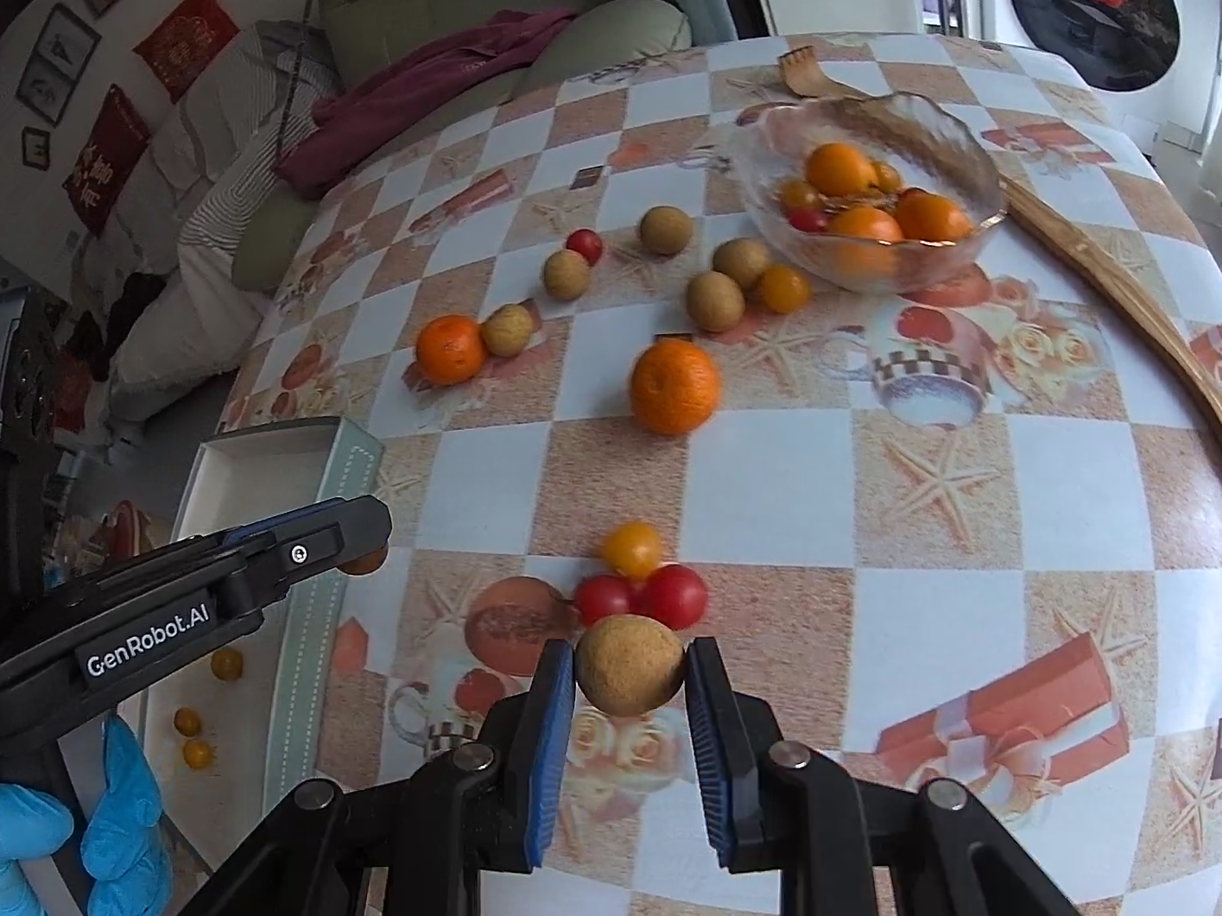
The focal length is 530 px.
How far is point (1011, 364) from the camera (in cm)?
17.1
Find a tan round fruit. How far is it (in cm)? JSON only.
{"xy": [628, 656], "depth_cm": 11.4}
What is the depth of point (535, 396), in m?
0.25
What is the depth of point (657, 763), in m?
0.17
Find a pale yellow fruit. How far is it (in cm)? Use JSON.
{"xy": [508, 329], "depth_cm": 24.2}
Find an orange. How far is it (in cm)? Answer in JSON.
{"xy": [675, 379], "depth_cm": 18.7}
